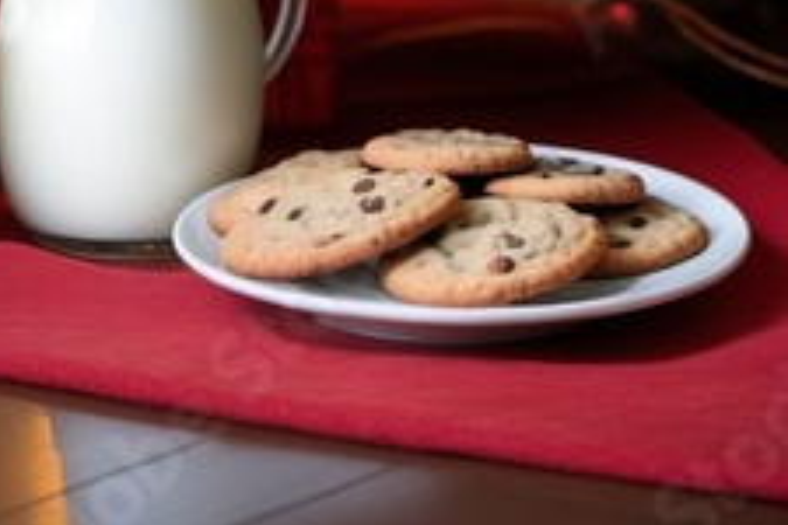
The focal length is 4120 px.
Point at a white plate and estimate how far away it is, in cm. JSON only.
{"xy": [509, 320], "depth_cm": 146.4}
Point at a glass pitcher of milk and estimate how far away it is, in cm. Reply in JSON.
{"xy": [131, 54], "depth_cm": 159.5}
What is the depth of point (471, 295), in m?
1.466
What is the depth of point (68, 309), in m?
1.534
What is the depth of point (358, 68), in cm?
189.7
